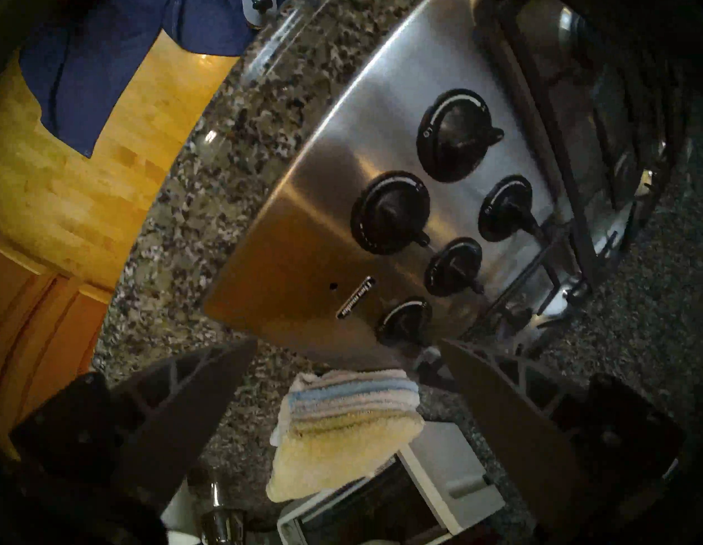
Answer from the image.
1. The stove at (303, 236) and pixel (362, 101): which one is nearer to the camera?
Pixel (362, 101)
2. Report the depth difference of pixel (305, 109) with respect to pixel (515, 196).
Approximately -0.08 m
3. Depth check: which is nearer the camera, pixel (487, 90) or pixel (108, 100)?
Pixel (487, 90)
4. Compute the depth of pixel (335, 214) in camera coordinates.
Approximately 0.20 m
